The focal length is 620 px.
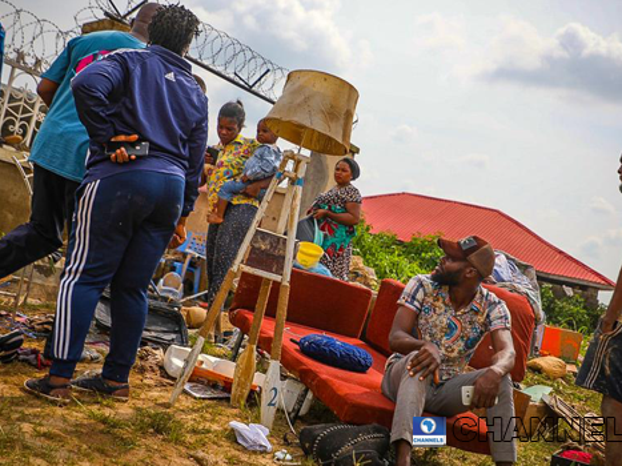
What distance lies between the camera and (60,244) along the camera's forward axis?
411 cm

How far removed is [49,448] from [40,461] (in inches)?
5.1

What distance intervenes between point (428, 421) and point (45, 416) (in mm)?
1836

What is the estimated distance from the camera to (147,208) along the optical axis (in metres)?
3.19

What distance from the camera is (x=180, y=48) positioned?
11.5ft

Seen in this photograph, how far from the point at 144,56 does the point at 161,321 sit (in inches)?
107

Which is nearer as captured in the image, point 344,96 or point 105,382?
point 105,382

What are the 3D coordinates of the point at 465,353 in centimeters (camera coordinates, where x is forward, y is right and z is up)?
(360, 91, -71)

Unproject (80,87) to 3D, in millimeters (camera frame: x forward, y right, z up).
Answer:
(3037, -1128, 714)

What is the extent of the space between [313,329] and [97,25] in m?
4.90

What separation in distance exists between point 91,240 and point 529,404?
12.5ft

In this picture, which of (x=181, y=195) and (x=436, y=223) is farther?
(x=436, y=223)

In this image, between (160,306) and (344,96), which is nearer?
(344,96)

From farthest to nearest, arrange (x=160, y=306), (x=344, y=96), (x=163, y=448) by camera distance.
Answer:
1. (x=160, y=306)
2. (x=344, y=96)
3. (x=163, y=448)

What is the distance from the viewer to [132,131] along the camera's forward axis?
3.24 meters

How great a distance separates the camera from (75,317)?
3.06m

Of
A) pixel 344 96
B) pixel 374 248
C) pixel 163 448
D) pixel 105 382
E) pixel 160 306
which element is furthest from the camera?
pixel 374 248

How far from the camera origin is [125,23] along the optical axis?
7.64 metres

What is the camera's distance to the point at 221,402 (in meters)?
3.93

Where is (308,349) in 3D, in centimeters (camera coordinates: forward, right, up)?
(415, -2, -78)

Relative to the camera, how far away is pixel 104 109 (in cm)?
318

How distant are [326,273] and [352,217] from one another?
0.72 metres

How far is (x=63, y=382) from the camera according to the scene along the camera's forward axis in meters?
3.06
